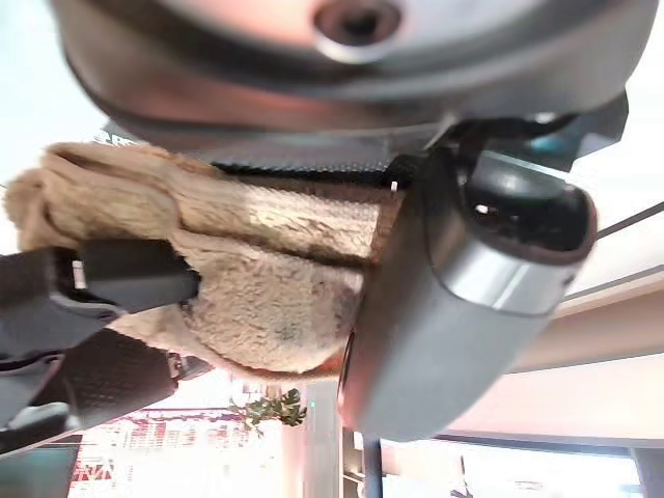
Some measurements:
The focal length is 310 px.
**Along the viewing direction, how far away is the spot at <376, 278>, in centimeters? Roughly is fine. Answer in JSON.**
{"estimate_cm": 8}

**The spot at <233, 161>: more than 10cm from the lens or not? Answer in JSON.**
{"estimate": false}

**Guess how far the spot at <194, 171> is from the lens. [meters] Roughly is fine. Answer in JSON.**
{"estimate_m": 0.10}

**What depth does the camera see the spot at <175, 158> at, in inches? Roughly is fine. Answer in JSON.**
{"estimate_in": 4}

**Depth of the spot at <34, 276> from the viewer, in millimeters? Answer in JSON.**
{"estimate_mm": 96}

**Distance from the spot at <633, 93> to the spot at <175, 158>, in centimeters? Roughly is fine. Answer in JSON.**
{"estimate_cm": 44}

